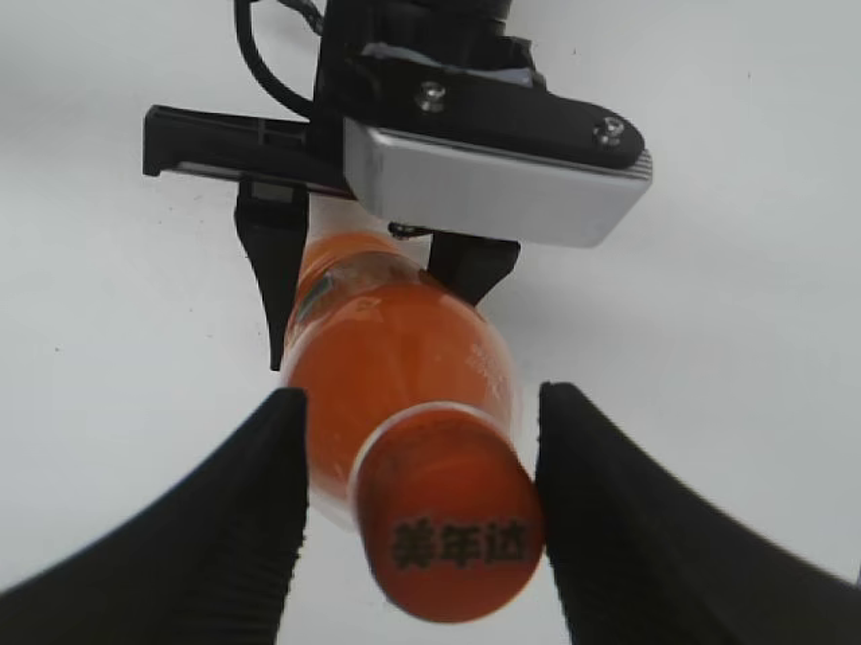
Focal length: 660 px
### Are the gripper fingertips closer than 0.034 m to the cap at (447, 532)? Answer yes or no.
Yes

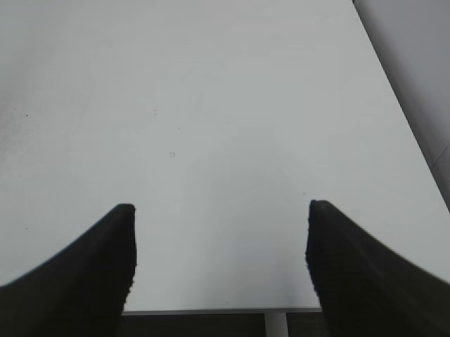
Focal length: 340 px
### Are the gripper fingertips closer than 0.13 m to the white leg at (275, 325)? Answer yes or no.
No

